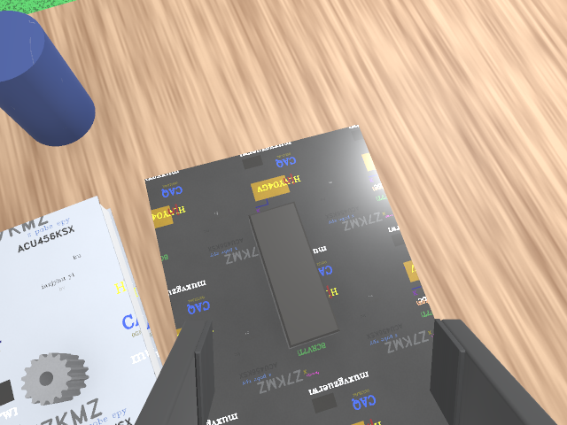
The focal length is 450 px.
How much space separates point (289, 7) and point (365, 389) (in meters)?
0.27

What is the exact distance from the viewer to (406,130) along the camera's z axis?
30.0 centimetres

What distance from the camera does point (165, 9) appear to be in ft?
1.08

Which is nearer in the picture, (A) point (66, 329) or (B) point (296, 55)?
(A) point (66, 329)

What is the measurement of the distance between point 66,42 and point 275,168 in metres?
0.18

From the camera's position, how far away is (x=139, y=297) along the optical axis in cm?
26.1

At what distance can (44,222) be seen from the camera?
252mm

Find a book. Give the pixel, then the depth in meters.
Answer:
(352,269), 0.258 meters

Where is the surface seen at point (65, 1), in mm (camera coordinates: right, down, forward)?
(-544, -526, 1109)

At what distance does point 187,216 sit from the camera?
0.877ft

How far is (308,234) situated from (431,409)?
11.5 centimetres

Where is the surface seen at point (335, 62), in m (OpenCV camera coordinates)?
(0.037, -0.107, 0.317)

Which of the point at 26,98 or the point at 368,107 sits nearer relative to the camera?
the point at 26,98

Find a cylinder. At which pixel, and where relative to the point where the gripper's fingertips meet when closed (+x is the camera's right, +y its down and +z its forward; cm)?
[40, 84], offset (-14.3, -11.0, 11.3)

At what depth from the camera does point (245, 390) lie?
9.30 inches

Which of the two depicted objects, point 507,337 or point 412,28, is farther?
point 412,28

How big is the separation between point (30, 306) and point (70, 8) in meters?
0.22

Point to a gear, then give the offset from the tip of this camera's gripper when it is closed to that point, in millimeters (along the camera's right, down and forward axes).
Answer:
(62, 382), offset (-113, 38, 78)

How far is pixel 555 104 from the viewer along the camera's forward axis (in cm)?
30.9

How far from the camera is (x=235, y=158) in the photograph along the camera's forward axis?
0.28 meters
